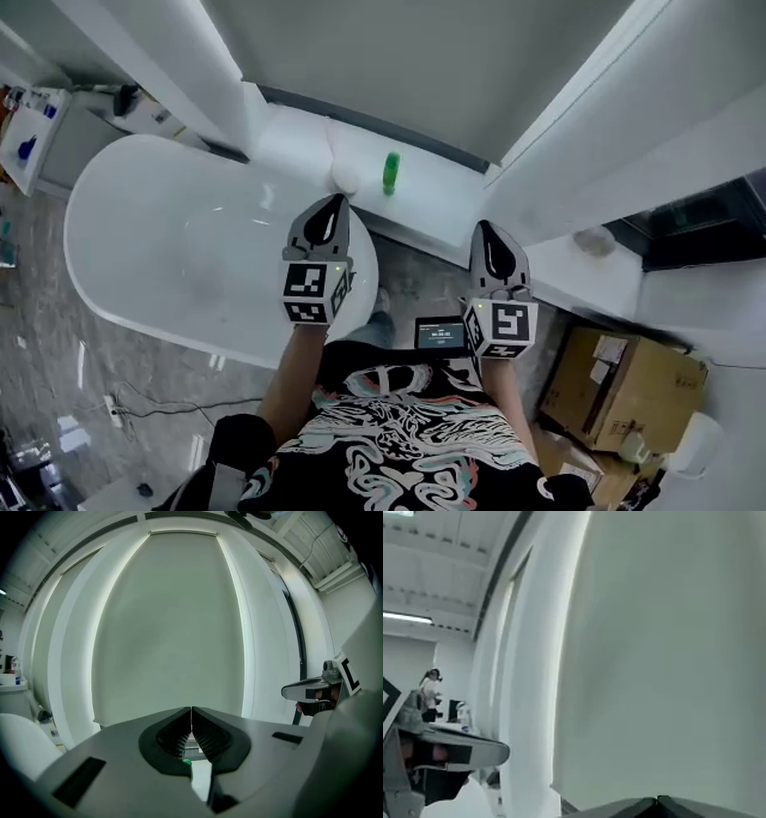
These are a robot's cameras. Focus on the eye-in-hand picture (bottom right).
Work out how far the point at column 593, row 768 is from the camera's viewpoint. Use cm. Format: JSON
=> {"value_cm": 54.4}
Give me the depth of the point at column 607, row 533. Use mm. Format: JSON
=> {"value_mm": 767}
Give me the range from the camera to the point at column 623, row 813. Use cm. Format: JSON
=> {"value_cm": 7.5}
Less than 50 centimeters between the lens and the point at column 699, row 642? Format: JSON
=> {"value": true}
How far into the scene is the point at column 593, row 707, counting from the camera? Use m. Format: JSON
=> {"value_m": 0.589}
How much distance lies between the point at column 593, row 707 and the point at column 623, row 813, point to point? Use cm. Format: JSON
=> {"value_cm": 51.8}
